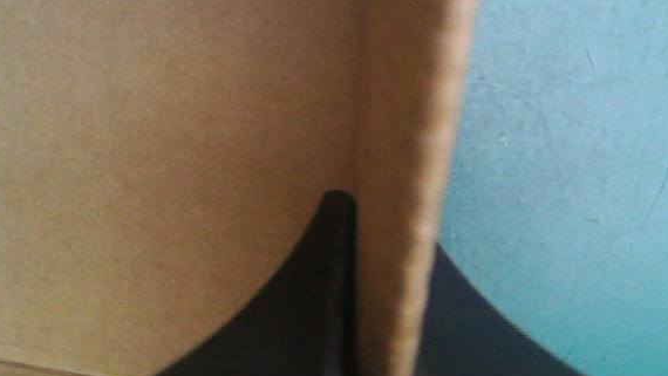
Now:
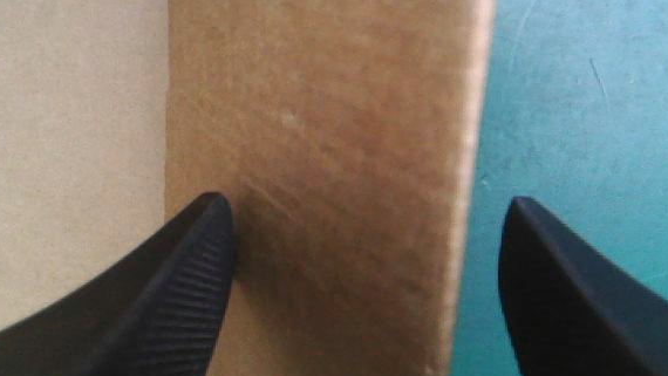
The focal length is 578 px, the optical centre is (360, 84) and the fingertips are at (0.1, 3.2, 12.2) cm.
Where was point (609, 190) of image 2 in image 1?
[599, 152]
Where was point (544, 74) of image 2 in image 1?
[552, 56]
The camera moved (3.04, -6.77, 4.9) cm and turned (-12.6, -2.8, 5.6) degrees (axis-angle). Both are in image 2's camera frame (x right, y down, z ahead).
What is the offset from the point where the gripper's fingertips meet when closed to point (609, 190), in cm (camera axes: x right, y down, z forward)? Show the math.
Same point in image 1: (599, 152)
Lens distortion: small
Without the rotation = (599, 152) rotated by (12.6, 2.8, -5.6) degrees = (633, -1)
Shift in y = -1 − 190 = -191 px
Pixels from centre = -1 − 84 = -85 px
Depth = (focal length × move down − pixels from centre × move ahead) / shift = (578 × (-6.77) − (-85) × 4.9) / (-191) = (-3913.06 − (-416.5)) / (-191) = -3496.56 / (-191) = 18.3 cm
Right of the camera = (x − centre x) × depth / focal length = (609 − 360) × 18.3 / 578 = 7.9 cm
Down from the camera = (y − centre y) × depth / focal length = (190 − 84) × 18.3 / 578 = 3.4 cm
Offset = (right, down, depth) − fingertips = (7.9, 3.4, 18.3) − (0.1, 3.2, 12.2) = (7.8, 0.2, 6.1) cm
Is that point where the fingertips would close? no
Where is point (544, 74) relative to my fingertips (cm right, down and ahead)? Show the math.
Same point in image 1: (552, 56)
Lens distortion: small
Without the rotation = (552, 56) rotated by (12.6, 2.8, -5.6) degrees = (582, -98)
Shift in y = -98 − 74 = -172 px
Pixels from centre = -98 − 84 = -182 px
Depth = (focal length × move down − pixels from centre × move ahead) / shift = (578 × (-6.77) − (-182) × 4.9) / (-172) = (-3913.06 − (-891.8)) / (-172) = -3021.26 / (-172) = 17.6 cm
Right of the camera = (x − centre x) × depth / focal length = (544 − 360) × 17.6 / 578 = 5.6 cm
Down from the camera = (y − centre y) × depth / focal length = (74 − 84) × 17.6 / 578 = -0.3 cm
Offset = (right, down, depth) − fingertips = (5.6, -0.3, 17.6) − (0.1, 3.2, 12.2) = (5.5, -3.5, 5.4) cm
Is that point where the fingertips would close? no
